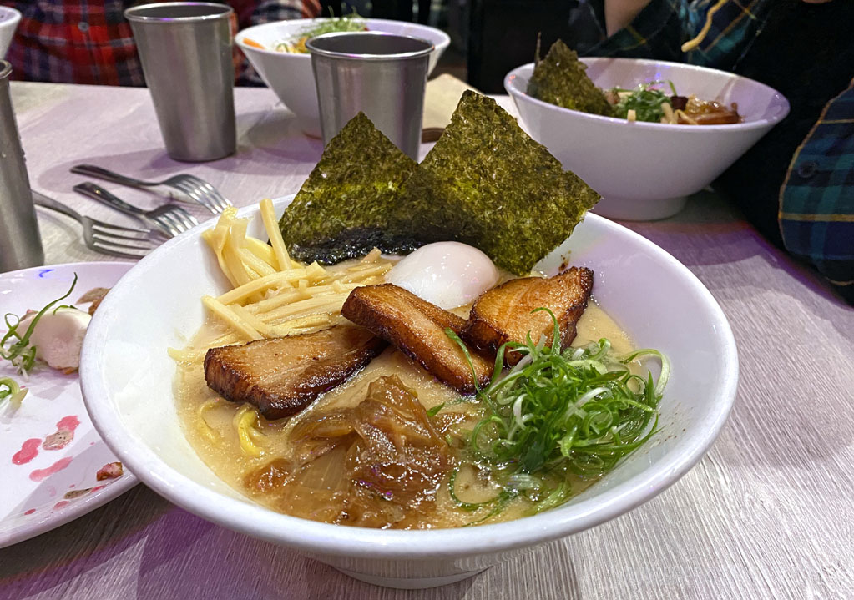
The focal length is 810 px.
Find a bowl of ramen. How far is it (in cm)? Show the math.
Pixel: (399, 391)
Opposite edges: (81, 381), (732, 397)
Span in the image = sqrt((732 - 81)**2 + (397 - 381)**2) = 651 px
Physical span ~ 22.9 cm
Depth = focal length * physical span / span in the image = 810 * 22.9 / 651 = 28.5 cm
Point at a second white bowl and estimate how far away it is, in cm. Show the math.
Pixel: (647, 148)
Opposite edges: (534, 138), (785, 114)
Span in the image = sqrt((785 - 534)**2 + (138 - 114)**2) = 252 px
Physical span ~ 15.6 cm
Depth = focal length * physical span / span in the image = 810 * 15.6 / 252 = 50.1 cm
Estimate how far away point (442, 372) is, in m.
0.31
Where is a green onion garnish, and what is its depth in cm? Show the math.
Pixel: (560, 419)
Opposite edges: (451, 489), (663, 356)
Span in the image = sqrt((663 - 451)**2 + (489 - 356)**2) = 250 px
Physical span ~ 8.4 cm
Depth = focal length * physical span / span in the image = 810 * 8.4 / 250 = 27.2 cm
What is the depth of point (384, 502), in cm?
25.2
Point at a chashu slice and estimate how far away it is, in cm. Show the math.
Pixel: (289, 368)
Opposite edges: (209, 385), (384, 347)
Span in the image = sqrt((384 - 209)**2 + (385 - 347)**2) = 179 px
Physical span ~ 6.7 cm
Depth = focal length * physical span / span in the image = 810 * 6.7 / 179 = 30.3 cm
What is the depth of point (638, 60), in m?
0.61
